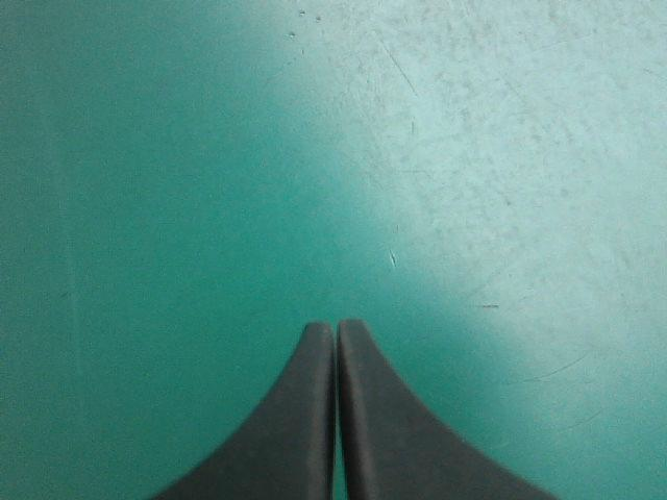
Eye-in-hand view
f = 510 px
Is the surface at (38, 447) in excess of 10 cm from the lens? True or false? true
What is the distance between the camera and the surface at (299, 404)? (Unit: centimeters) Depth: 8.2 cm.
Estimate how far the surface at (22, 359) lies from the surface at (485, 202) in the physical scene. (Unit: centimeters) Looks like 27.9 cm.
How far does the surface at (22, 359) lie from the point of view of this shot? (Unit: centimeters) I'd say 30.8 cm.
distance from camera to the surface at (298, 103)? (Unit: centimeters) About 28.7 cm.
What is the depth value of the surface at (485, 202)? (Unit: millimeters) 257 mm, roughly.
